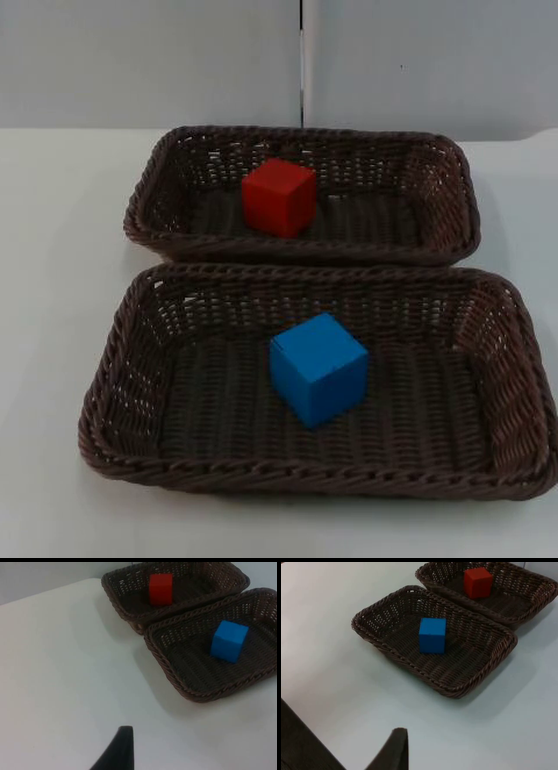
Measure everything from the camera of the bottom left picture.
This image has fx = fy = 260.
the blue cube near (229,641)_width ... 5.1 cm
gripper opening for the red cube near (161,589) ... 5.0 cm
